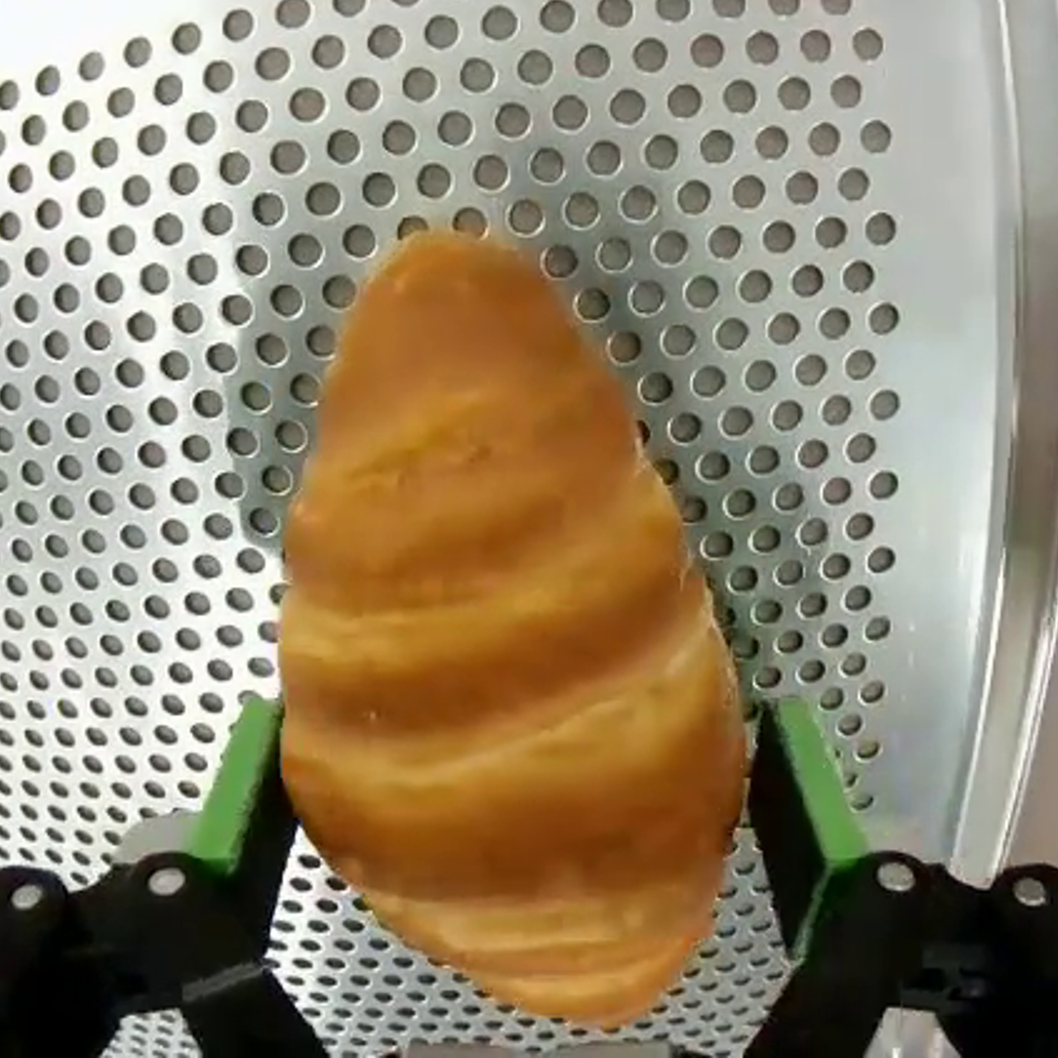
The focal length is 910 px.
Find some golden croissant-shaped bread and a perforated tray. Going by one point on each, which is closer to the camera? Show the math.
Golden croissant-shaped bread: at (513, 734), depth: about 10.1 cm
Perforated tray: at (53, 231), depth: about 12.7 cm
Compare the depths: 10.1 < 12.7
Closer: golden croissant-shaped bread
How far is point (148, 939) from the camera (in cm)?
8.5
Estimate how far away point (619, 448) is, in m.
0.116
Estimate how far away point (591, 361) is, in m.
0.116
